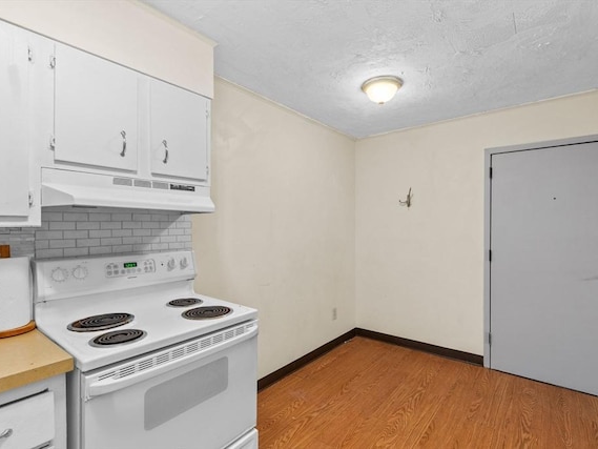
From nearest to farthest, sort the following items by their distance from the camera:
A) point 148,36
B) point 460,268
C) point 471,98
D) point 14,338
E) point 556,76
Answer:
point 14,338
point 148,36
point 556,76
point 471,98
point 460,268

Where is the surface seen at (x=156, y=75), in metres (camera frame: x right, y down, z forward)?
(-0.71, -0.75, 1.60)

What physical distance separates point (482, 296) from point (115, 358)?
3.02 meters

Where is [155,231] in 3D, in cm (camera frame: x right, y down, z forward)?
(-85, 4, 189)

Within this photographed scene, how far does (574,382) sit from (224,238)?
9.89 ft

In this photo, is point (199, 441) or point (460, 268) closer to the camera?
point (199, 441)

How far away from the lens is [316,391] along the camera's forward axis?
2.55 m

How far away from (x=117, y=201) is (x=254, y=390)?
3.71 feet

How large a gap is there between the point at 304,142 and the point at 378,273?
1714 mm

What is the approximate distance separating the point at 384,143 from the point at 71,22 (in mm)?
2944

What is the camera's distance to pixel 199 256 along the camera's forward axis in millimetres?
2134

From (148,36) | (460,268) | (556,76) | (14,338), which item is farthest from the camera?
(460,268)

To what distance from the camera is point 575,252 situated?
2547 mm

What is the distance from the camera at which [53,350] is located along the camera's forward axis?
113cm

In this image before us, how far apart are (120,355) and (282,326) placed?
1.79 metres

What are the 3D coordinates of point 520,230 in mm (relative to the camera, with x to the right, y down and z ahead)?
(1953, 55, 2777)

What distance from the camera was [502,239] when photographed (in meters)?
2.87

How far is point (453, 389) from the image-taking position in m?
2.57

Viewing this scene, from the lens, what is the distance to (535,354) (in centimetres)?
271

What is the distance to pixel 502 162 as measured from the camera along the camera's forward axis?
9.37 ft

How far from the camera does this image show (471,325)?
3037mm

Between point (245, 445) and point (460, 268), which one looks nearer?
point (245, 445)

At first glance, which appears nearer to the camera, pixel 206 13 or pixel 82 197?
pixel 82 197
